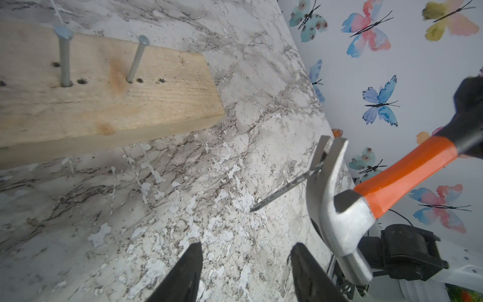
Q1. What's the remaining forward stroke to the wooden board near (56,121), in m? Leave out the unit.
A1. 0.048

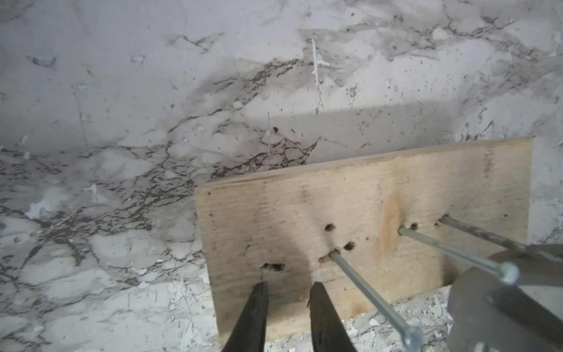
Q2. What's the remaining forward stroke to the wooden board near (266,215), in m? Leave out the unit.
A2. 0.009

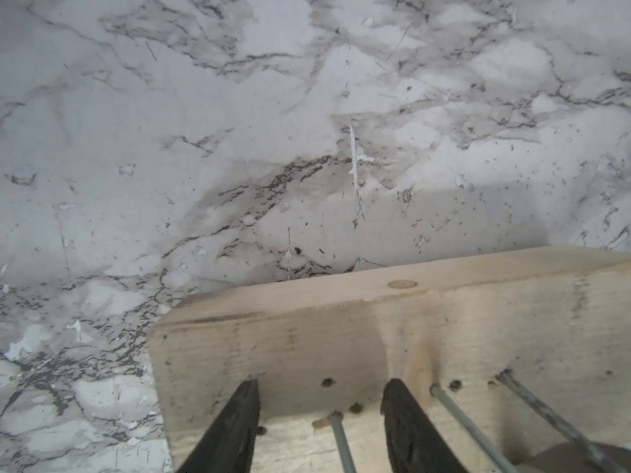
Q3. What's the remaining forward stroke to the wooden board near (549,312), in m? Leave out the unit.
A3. 0.017

